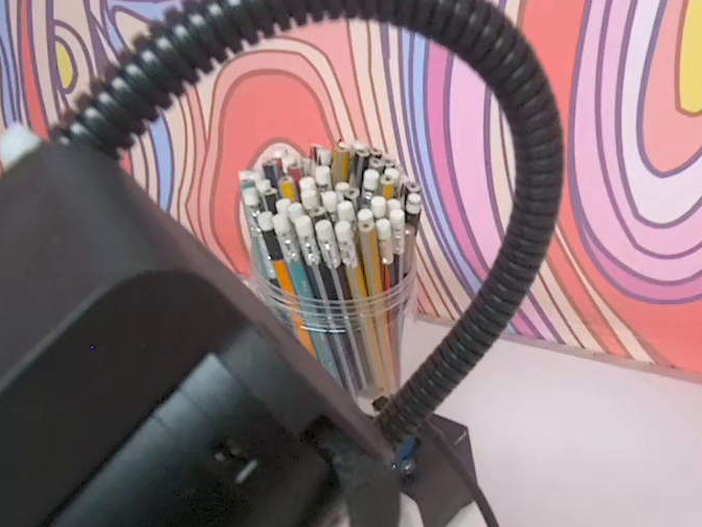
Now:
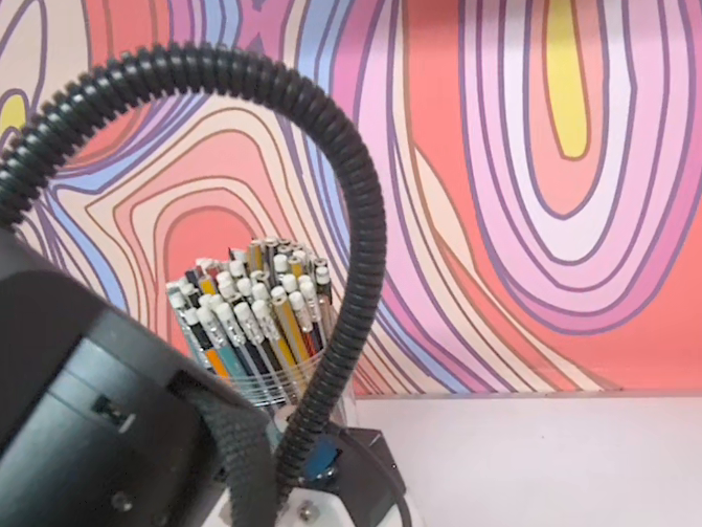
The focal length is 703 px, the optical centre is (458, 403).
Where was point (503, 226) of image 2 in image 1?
[594, 169]
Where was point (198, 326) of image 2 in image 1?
[270, 233]
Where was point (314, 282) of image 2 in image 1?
[404, 210]
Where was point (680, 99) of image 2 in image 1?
out of view
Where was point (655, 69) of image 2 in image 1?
out of view
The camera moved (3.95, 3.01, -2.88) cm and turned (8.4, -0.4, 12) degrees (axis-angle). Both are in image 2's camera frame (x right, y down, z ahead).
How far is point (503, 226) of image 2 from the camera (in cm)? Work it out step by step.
Match in image 1: (594, 169)
Lens distortion: small, but non-square pixels can throw off triangulation
Depth by eye ≈ 56.2 cm
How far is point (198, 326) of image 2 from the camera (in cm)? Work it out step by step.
Match in image 1: (270, 233)
Lens distortion: small, but non-square pixels can throw off triangulation
Depth by eye ≈ 34.1 cm
